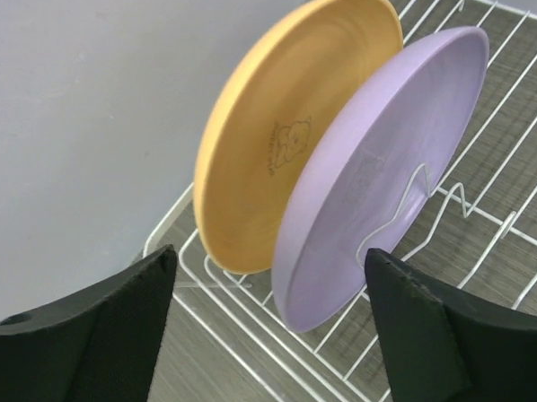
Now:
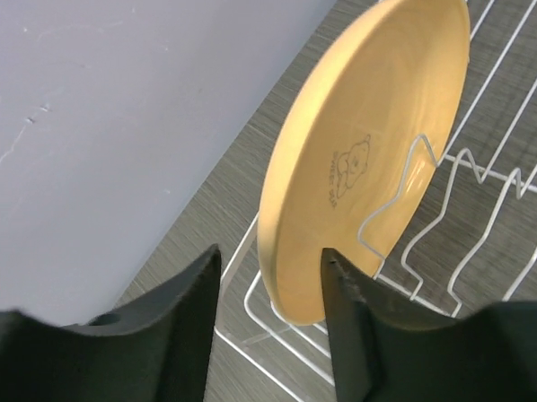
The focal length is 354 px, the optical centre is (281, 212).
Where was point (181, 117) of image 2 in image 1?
[124, 181]
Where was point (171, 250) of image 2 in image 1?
hidden
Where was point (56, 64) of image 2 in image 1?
out of view
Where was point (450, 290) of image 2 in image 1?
hidden
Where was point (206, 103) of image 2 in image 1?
[152, 167]
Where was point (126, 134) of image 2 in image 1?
[61, 200]
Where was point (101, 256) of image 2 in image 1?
hidden
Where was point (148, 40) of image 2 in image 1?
[92, 110]
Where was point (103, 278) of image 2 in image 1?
hidden
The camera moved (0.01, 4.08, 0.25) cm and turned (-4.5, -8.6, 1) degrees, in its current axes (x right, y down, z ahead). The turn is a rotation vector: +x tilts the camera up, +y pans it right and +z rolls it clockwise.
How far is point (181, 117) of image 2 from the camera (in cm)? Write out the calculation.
In image 1: (124, 181)
Lens distortion: small
Corrected for the turn = (124, 181) rotated by (4.5, 8.6, -1) degrees = (182, 157)
Shift in y = 157 - 117 = 40 px
Pixels from centre = 157 - 212 = -55 px
Depth = (focal length × move down - pixels from centre × move ahead) / shift = (354 × 4.08 - (-55) × 0.25) / 40 = (1444.32 - (-13.75)) / 40 = 1458.07 / 40 = 36.5 cm
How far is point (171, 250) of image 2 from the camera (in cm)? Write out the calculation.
In image 1: hidden, so can't triangulate
Depth ≈ 39.9 cm
